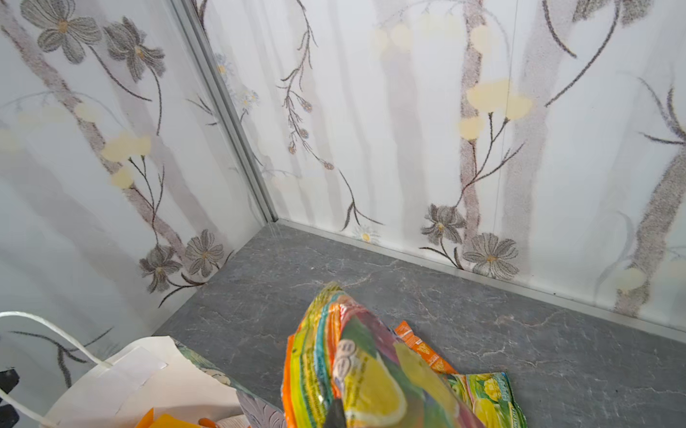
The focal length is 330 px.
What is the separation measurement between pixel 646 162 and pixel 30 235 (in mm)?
920

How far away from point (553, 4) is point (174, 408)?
0.637m

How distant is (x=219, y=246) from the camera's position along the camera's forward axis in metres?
0.857

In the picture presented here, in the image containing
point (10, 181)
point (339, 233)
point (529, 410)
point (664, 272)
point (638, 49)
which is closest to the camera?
point (638, 49)

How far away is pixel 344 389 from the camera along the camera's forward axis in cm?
7.9

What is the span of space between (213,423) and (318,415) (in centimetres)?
40.4

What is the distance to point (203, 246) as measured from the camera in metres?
0.818

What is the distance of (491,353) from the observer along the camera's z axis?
0.511 meters

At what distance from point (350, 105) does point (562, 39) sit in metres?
0.331

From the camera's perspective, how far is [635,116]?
0.404m

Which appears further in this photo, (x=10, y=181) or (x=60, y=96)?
(x=60, y=96)

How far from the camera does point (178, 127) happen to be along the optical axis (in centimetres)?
71.9

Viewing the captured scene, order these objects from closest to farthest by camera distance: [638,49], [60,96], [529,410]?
[638,49], [529,410], [60,96]

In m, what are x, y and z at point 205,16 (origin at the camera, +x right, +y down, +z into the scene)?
(-0.273, -0.367, 0.678)

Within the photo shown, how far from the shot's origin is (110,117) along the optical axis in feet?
2.026

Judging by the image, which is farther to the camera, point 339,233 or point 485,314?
point 339,233

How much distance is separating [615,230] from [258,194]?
769 mm

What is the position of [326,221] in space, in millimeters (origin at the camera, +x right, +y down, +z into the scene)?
(-39, 19, 847)

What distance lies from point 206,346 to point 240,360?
89 millimetres

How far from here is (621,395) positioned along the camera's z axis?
16.92 inches

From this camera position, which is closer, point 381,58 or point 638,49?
point 638,49

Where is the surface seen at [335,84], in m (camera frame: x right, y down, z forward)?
(-0.012, -0.220, 0.612)

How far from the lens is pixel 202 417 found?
0.407 metres
